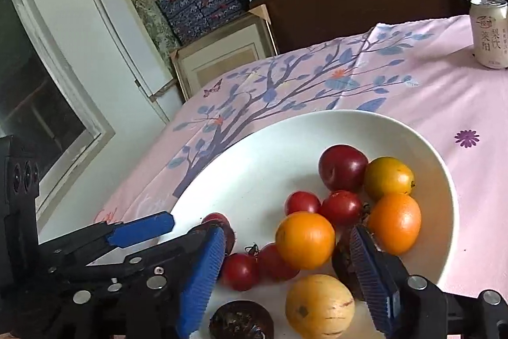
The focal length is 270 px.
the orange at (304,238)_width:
0.040 m
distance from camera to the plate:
0.289 m
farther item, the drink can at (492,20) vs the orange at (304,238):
the drink can
